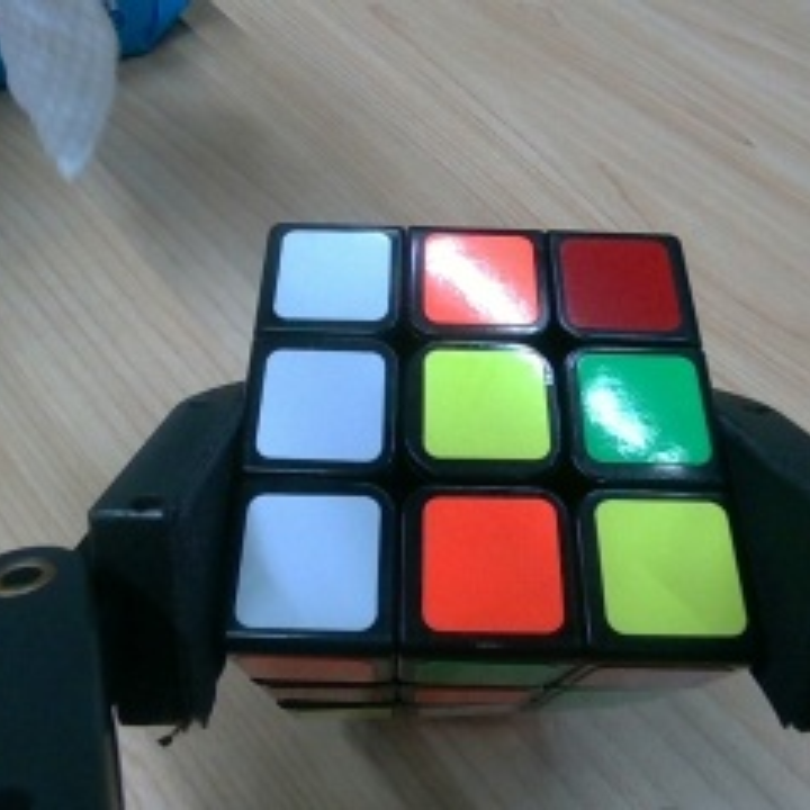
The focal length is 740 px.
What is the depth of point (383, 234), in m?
0.09
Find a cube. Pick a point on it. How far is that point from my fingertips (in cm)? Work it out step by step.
Where the fingertips would meet: at (451, 447), depth ~ 11.2 cm
Cube: at (480, 447), depth ~ 7.4 cm
Ahead = object depth - fingertip depth = 7.4 - 11.2 = -3.8 cm
Right of the fingertips ~ 0.0 cm
Down from the fingertips ~ -0.2 cm
Total distance = sqrt(ahead**2 + right**2 + down**2) = sqrt((-3.8)**2 + 0.0**2 + (-0.2)**2) = 3.8 cm
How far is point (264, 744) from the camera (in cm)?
13.5
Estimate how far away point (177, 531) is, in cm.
6.1
